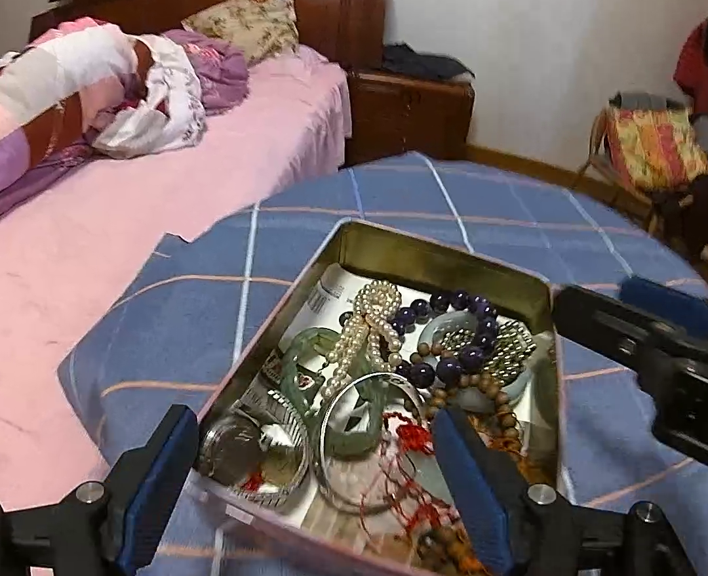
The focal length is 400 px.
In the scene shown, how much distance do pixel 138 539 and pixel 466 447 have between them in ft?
0.26

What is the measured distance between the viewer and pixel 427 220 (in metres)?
0.36

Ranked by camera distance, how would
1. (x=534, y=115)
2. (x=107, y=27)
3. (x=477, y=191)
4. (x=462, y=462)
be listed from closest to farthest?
(x=462, y=462)
(x=477, y=191)
(x=107, y=27)
(x=534, y=115)

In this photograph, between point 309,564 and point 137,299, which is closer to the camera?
point 309,564

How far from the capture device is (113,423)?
0.18 metres

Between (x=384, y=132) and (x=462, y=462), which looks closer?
(x=462, y=462)

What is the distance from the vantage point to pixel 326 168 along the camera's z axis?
1.17m

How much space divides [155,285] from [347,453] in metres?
0.18

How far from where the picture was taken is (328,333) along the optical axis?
0.22m

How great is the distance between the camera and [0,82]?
48.5cm

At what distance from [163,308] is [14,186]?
2.198 feet

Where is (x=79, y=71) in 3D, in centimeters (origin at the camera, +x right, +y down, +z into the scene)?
(-55.2, -46.2, 60.6)

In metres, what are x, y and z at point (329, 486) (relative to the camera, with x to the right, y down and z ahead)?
(-0.010, 0.090, 0.169)

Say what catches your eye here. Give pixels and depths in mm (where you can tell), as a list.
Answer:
- purple bead bracelet (444, 303)
- blue checked cloth (375, 208): 359 mm
- pink bed (48, 280): 447 mm
- green bangle (310, 359)
- open metal tin (441, 255): 264 mm
- pearl strand (369, 326)

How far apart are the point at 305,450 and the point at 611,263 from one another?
352 millimetres

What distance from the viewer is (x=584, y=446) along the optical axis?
0.672 feet

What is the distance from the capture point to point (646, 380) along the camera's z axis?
0.311 feet

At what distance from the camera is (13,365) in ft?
1.10
